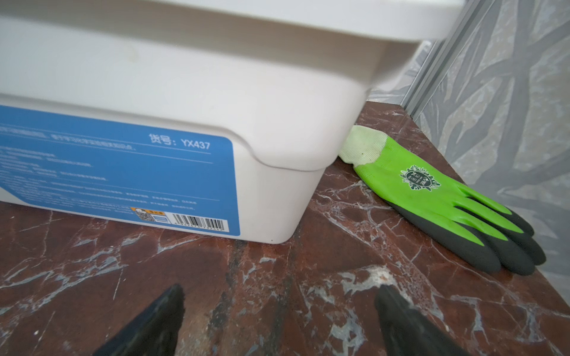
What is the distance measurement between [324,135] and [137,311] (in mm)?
170

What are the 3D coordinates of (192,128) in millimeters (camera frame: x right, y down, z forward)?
(-38, -21, 91)

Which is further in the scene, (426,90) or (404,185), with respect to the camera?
(426,90)

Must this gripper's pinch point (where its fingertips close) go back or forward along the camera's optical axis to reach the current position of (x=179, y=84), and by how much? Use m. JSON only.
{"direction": "back", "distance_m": 0.019}

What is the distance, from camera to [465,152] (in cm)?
34.4

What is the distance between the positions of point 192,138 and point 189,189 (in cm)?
4.2

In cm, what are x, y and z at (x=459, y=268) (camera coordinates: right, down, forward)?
(17.8, 8.2, 19.6)

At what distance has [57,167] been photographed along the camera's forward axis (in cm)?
12.2

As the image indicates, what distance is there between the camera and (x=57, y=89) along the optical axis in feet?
0.268

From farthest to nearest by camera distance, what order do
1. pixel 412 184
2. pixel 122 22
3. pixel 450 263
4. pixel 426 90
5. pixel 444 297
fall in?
pixel 426 90 > pixel 412 184 > pixel 450 263 > pixel 444 297 > pixel 122 22

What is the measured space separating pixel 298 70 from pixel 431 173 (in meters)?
0.267

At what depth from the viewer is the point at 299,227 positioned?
20.3 cm

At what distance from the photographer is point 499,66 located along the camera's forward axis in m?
0.301

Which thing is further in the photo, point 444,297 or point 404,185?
point 404,185

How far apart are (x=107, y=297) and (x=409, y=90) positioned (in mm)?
562

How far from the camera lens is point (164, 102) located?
81mm

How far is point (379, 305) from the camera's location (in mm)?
91

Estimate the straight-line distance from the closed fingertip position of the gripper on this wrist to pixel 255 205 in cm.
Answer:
5.4

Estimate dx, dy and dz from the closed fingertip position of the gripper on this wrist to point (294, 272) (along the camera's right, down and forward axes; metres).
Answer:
(0.016, 0.025, 0.080)

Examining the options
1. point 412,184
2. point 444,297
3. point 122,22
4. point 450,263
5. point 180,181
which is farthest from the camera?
point 412,184

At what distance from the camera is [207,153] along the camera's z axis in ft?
0.335

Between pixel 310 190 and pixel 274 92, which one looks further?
pixel 310 190

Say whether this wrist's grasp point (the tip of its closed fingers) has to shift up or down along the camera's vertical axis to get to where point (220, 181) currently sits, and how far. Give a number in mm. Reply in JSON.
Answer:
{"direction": "up", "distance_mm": 49}

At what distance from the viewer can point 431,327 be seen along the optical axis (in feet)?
0.219

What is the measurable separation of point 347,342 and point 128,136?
0.613 feet

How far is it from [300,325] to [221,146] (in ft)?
0.445

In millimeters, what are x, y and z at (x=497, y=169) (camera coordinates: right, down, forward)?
(325, -13, 296)
